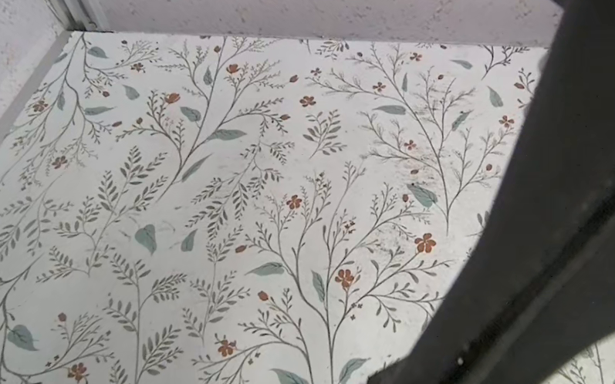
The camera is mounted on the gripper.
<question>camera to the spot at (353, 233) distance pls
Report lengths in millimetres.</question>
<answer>It's 458 mm away.</answer>
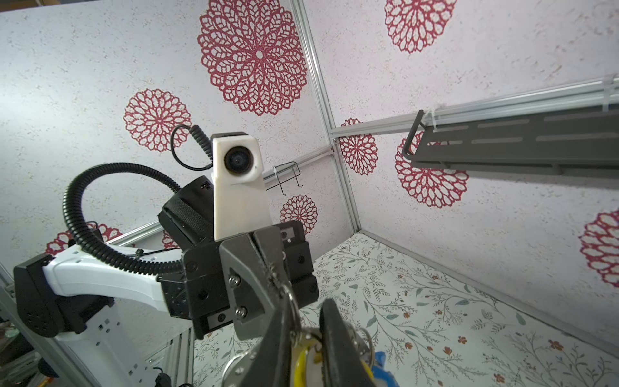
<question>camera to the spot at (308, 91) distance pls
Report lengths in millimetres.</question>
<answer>It's 840 mm away.</answer>
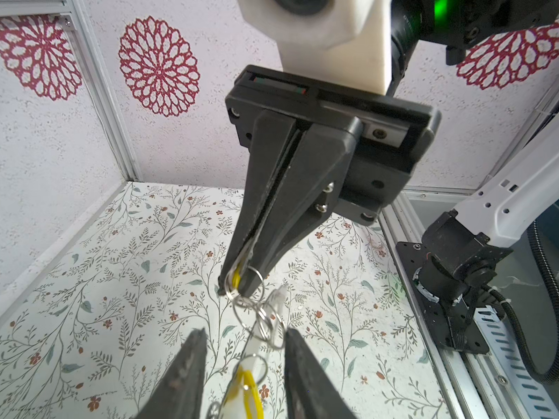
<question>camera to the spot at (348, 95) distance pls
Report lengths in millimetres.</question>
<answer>It's 118 mm away.</answer>
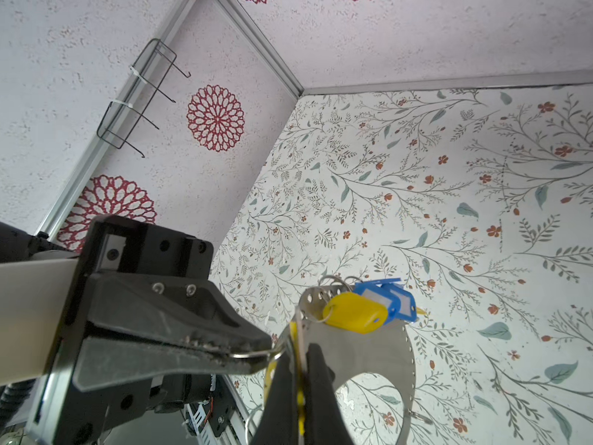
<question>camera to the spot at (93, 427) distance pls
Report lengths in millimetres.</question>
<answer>It's 121 mm away.</answer>
